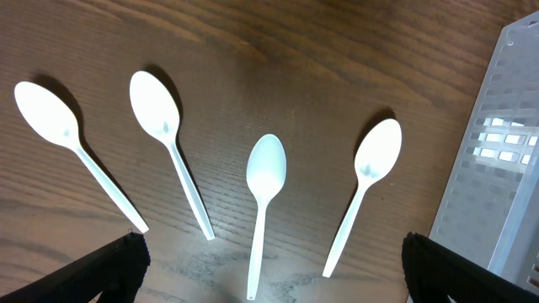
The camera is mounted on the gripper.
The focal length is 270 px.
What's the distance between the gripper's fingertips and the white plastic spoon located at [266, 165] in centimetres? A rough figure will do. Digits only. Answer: 16
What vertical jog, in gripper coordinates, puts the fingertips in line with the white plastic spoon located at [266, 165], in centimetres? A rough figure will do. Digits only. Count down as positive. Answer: 5
